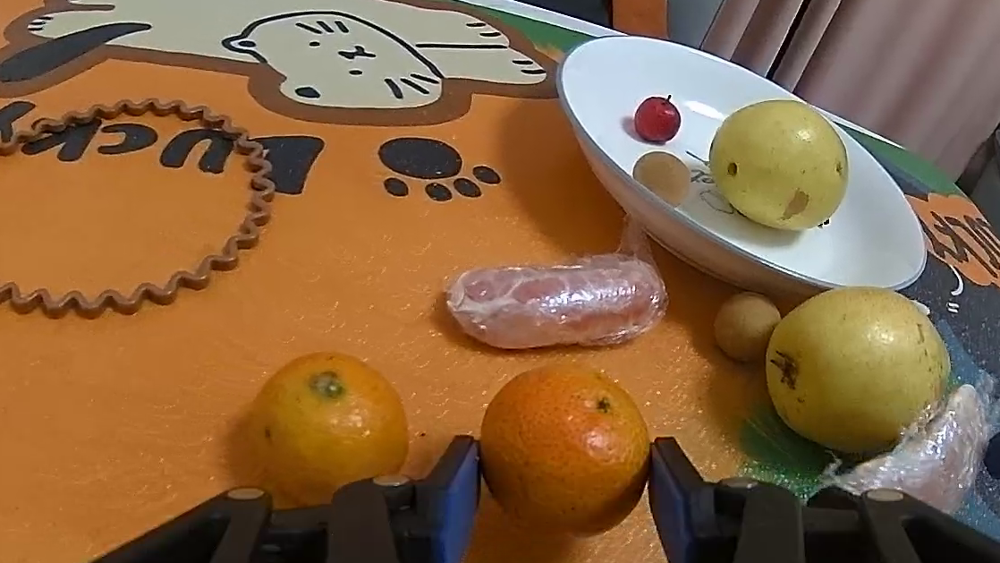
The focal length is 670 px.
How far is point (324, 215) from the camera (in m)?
0.24
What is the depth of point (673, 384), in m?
0.24
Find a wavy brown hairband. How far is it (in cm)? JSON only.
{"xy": [258, 202], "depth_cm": 22.5}
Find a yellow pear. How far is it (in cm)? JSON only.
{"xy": [779, 164], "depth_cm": 28.4}
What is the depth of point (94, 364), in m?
0.16
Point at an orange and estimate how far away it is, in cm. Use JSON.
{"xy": [564, 447], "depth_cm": 13.4}
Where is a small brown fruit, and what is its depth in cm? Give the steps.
Pixel: (745, 313)
Edge pixels: (730, 358), (757, 294)
Size in pixels = √((757 − 730)² + (358 − 294)²) = 69 px
Real size ≈ 2.6 cm
Depth = focal length × real size ÷ size in pixels = 670 × 2.6 ÷ 69 = 25.2 cm
